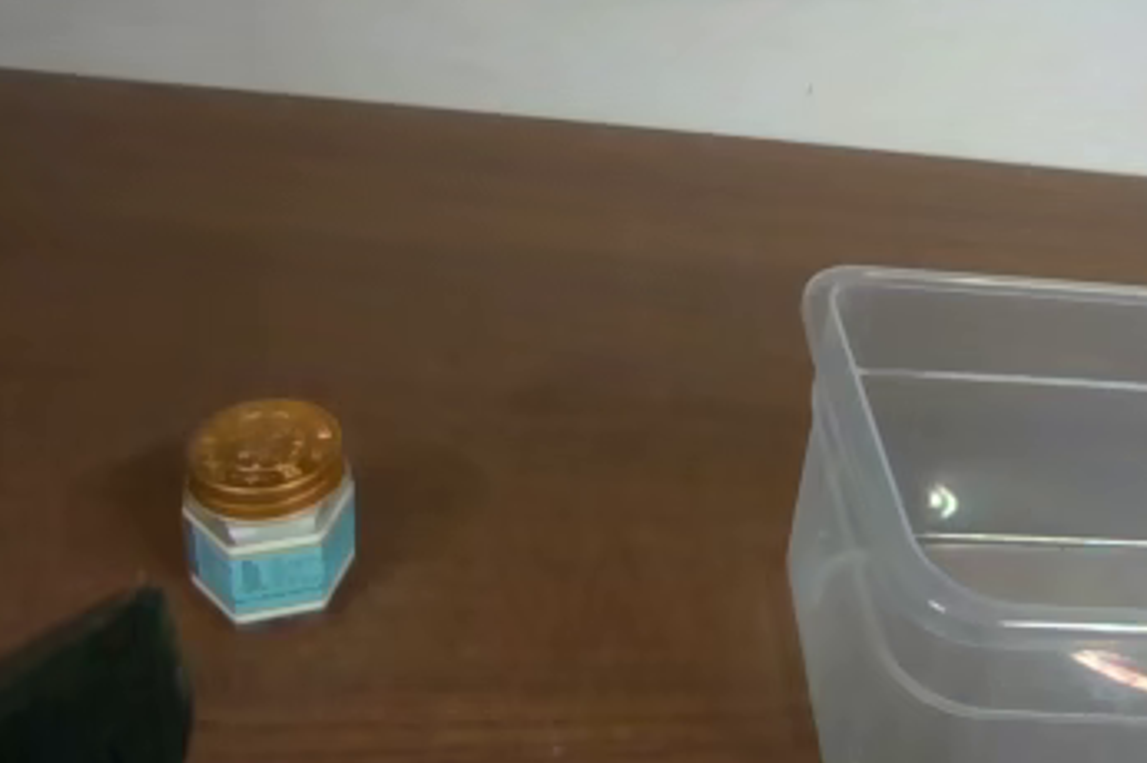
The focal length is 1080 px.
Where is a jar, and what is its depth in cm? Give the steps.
Location: (266, 492)
Edge pixels: (255, 401), (284, 615)
Apparent span = sqrt((284 - 255)^2 + (615 - 401)^2) = 216 px
Real span: about 5.8 cm
Depth = focal length * real span / apparent span = 1080 * 5.8 / 216 = 29.0 cm
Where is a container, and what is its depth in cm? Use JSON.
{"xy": [1098, 449], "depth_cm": 35.2}
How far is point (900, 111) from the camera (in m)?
0.647
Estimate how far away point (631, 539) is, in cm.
34.5
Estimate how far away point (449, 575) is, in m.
0.320
